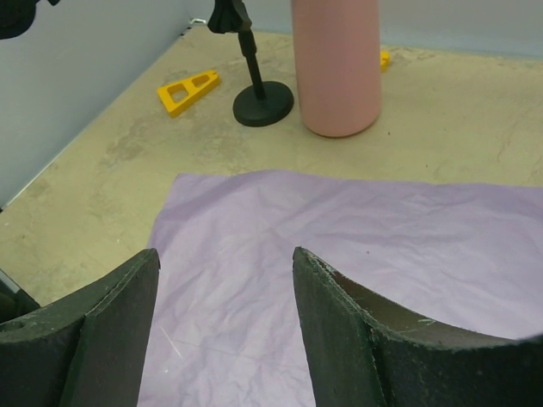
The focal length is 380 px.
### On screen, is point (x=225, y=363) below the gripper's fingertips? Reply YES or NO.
YES

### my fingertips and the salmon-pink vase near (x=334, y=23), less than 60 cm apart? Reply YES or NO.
YES

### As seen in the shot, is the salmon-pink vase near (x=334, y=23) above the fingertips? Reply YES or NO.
YES

